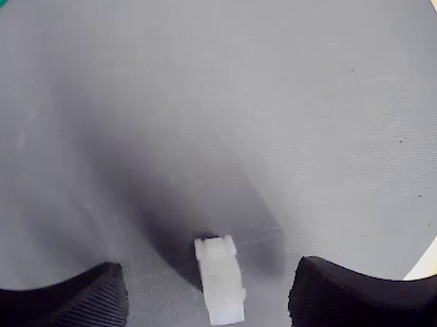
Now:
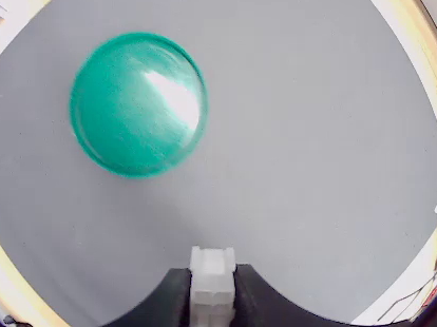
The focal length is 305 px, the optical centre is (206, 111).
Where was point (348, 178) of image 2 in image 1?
[278, 27]
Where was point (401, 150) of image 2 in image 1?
[391, 21]
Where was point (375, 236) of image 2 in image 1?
[360, 186]
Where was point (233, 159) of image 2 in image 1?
out of view
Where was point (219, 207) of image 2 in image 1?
[27, 55]
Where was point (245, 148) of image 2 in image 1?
out of view
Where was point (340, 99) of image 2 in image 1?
out of view
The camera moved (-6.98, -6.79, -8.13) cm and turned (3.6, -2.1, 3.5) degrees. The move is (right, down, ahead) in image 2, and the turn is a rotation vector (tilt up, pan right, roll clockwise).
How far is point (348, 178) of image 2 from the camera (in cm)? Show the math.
Same point in image 1: (278, 27)
Lens distortion: too large to triangulate
Depth by eye ≈ 17.4 cm
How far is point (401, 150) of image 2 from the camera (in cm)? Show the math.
Same point in image 1: (391, 21)
Lens distortion: too large to triangulate
Depth by eye ≈ 17.7 cm
